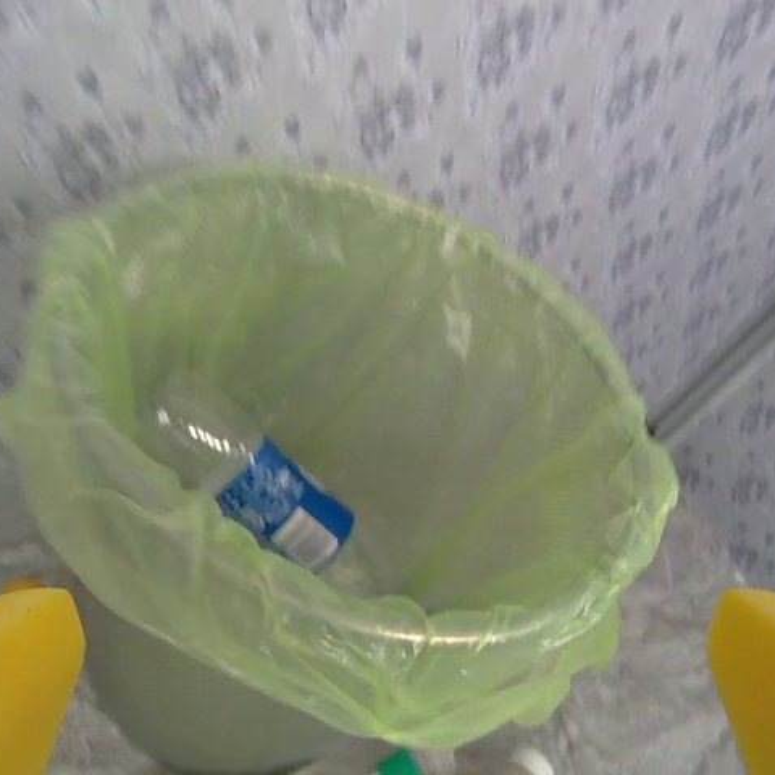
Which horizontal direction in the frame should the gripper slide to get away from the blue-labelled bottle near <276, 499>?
Right.
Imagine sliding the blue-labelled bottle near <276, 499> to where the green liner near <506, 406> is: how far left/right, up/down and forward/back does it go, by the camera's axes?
0.131 m to the right / 0.052 m up / 0.019 m forward.
